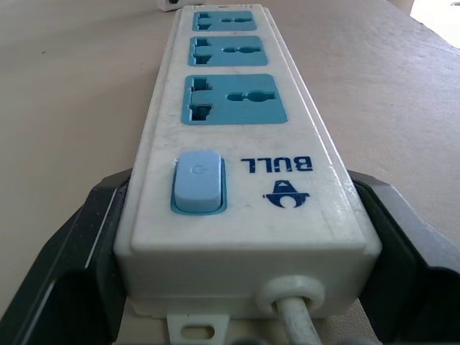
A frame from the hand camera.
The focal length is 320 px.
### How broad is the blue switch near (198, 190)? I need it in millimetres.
About 12 millimetres, judging by the image.

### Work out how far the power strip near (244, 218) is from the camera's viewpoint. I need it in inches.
Approximately 2.7 inches.

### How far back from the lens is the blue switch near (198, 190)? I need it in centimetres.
Roughly 7.2 centimetres.

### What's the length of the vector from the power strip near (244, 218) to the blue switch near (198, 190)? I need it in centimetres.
roughly 1.2 centimetres

